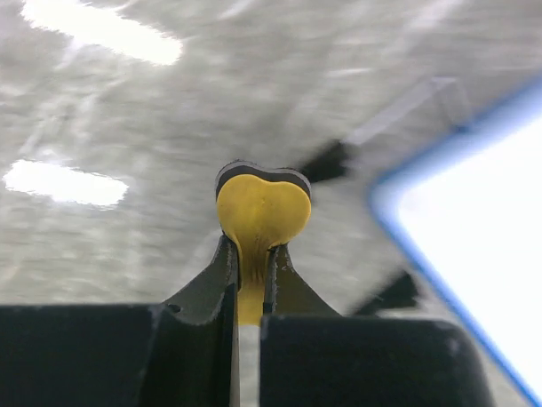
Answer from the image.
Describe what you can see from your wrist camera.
My dark gripper fingers are holding a small yellow object with a dark and grey layered edge at its far end. Behind it is a blurry grey, shiny surface with bright reflections, and on the right is part of a white, blue-edged object. Some blurry black and pale shapes lie between them.

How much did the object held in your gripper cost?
I can't tell from the image how much it cost.

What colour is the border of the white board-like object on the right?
Its border is blue.

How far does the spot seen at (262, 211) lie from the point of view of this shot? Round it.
13 cm

